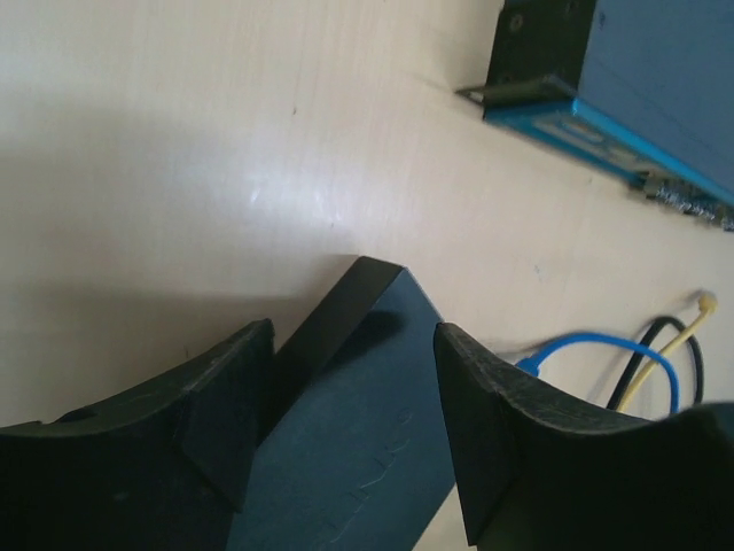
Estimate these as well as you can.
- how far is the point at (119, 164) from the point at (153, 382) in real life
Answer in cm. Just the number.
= 6.1
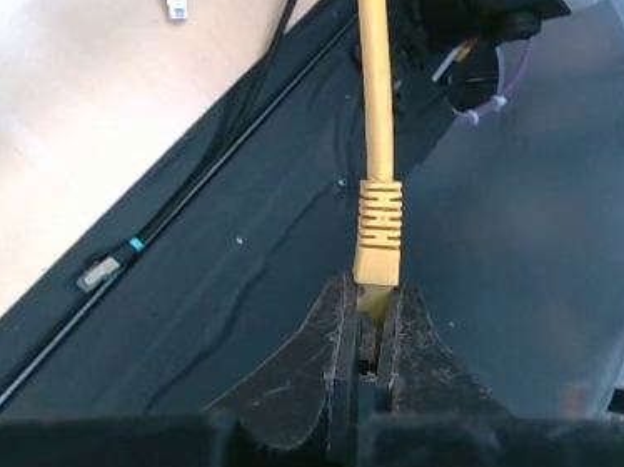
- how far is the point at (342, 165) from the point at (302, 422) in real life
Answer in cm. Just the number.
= 44.5
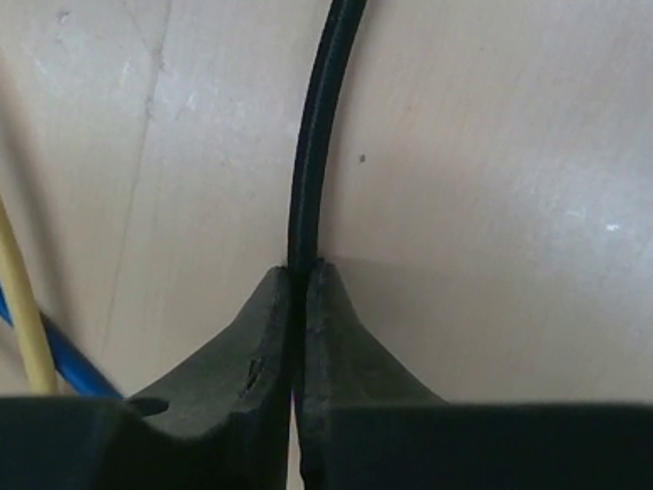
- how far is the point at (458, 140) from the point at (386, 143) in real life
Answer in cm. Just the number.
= 1.5
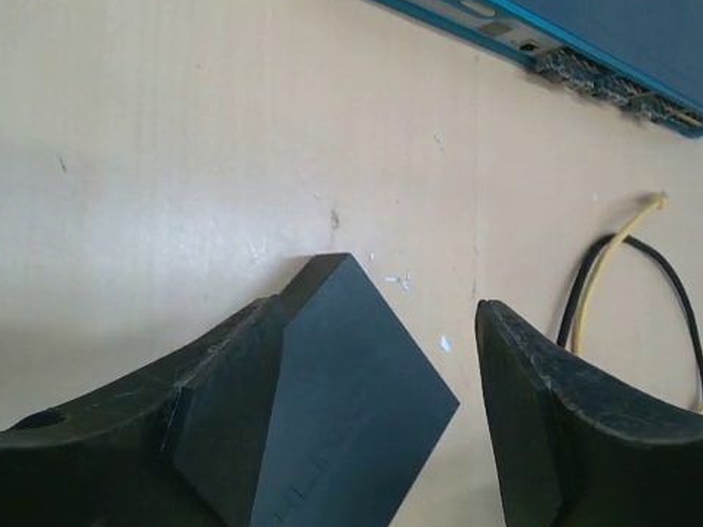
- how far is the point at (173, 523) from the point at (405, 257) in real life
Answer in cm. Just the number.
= 21.7
